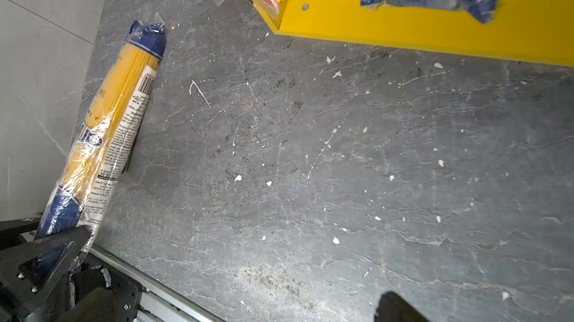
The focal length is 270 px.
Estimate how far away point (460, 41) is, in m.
0.298
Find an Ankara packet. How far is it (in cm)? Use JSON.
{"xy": [118, 106], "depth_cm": 27.6}
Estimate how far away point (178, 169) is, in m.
0.477
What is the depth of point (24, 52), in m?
0.625
